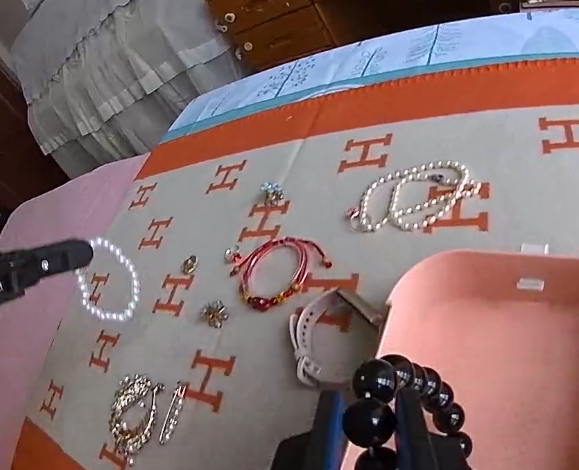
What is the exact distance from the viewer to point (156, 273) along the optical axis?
0.44 m

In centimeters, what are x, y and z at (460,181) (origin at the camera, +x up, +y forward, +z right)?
(4.2, 29.0, 12.2)

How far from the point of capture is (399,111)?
385 mm

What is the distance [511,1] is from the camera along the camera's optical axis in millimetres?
877

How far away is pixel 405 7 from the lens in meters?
1.21

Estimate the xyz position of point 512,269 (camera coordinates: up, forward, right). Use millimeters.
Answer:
(-15, 189, 110)

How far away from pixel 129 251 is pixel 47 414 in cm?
22.6

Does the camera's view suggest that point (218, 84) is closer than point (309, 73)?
No

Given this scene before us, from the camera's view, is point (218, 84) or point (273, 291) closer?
point (273, 291)

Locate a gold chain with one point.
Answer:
[134, 417]

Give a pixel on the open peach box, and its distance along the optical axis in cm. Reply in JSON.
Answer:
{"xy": [539, 369], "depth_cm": 18.0}

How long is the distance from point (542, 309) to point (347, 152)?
0.772ft

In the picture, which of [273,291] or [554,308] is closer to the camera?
[554,308]

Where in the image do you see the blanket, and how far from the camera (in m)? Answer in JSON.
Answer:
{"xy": [574, 202], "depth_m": 0.230}

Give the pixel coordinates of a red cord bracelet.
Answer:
(283, 275)

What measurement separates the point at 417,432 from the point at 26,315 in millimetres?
1162

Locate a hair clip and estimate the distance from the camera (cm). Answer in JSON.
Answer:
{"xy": [172, 410], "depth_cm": 30.8}

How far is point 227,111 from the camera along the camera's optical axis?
0.61 meters

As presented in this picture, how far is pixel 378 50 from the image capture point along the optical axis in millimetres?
497

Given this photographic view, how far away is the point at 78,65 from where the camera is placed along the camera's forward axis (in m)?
1.66

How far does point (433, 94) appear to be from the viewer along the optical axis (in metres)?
0.38

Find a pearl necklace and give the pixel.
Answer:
(415, 206)

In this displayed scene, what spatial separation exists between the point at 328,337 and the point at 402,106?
23.9 centimetres
